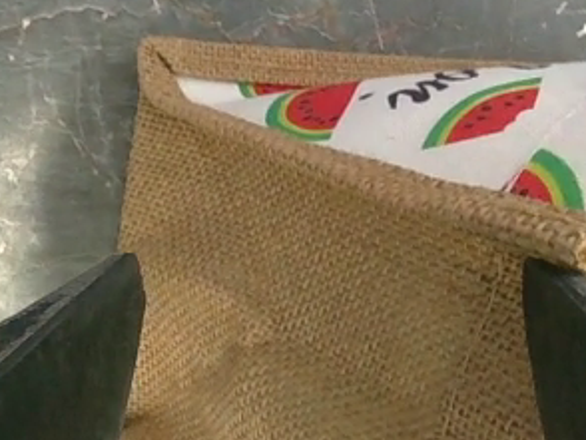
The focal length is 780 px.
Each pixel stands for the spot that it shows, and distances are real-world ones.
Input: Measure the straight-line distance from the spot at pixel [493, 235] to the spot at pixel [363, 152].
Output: 5.4 cm
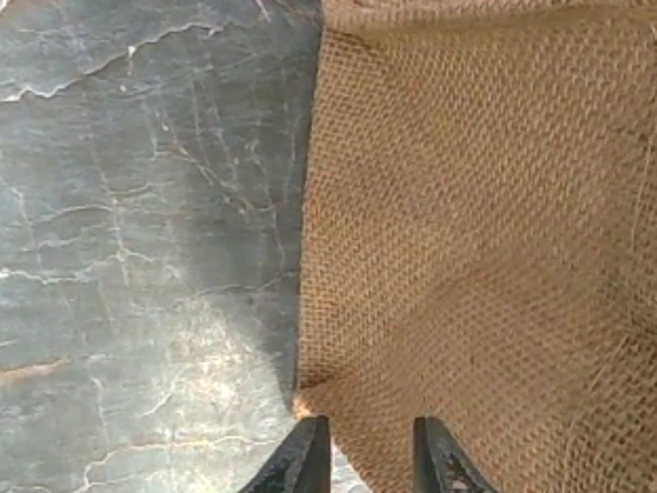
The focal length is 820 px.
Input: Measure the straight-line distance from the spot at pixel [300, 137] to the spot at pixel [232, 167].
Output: 2.2 cm
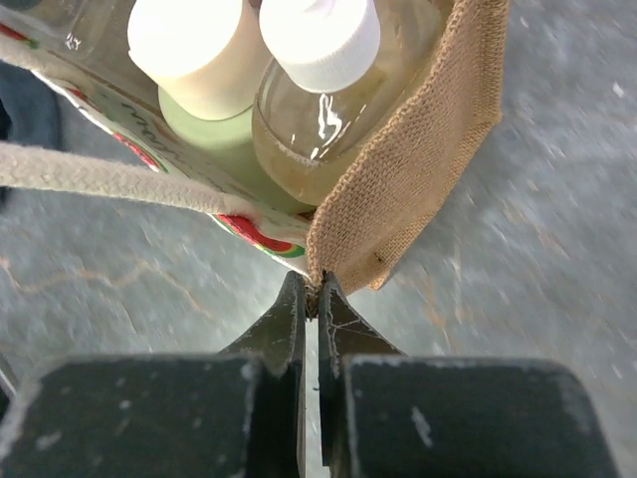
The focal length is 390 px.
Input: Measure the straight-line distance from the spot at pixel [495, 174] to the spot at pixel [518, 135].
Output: 2.8 cm
